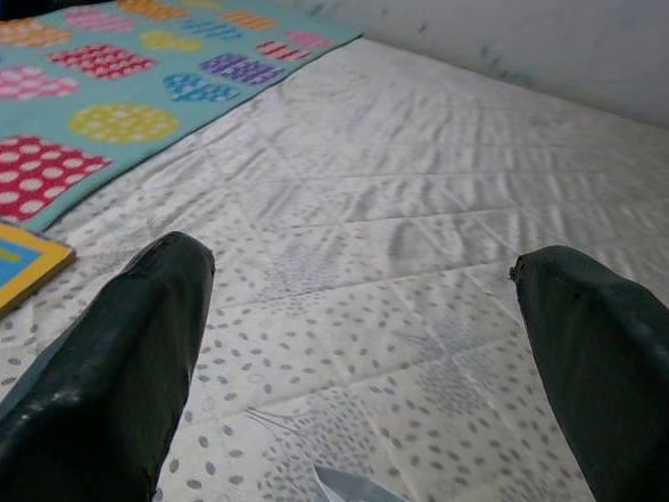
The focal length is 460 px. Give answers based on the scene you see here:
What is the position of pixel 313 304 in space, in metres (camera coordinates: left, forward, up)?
(0.019, 0.420, -0.048)

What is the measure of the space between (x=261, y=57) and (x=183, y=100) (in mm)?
323

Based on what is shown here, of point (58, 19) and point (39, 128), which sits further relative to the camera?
point (58, 19)

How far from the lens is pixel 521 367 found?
409 mm

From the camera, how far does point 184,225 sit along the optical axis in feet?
1.56

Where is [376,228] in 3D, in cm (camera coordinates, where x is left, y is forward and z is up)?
(-4.8, 54.3, 2.7)

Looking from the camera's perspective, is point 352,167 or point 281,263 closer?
point 281,263

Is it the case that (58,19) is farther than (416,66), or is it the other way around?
(416,66)

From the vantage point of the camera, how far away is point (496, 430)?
1.145 feet

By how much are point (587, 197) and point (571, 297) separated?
2.540 ft

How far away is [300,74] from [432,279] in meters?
0.64

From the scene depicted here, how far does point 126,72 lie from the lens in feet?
2.52

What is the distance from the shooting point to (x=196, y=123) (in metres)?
0.67

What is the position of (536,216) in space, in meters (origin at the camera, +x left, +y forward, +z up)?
(-0.286, 0.658, 0.048)

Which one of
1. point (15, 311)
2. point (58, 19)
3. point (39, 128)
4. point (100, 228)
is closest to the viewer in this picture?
point (15, 311)

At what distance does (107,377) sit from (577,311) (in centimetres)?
7.2

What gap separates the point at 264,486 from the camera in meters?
0.28

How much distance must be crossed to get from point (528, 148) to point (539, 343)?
878 mm

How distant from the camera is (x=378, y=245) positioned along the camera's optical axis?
1.693 feet

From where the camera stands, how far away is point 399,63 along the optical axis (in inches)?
47.41

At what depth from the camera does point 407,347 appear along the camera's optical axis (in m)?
0.40

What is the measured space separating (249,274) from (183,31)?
2.637ft

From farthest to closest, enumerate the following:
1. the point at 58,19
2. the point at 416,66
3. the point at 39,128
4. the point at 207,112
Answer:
the point at 416,66, the point at 58,19, the point at 207,112, the point at 39,128
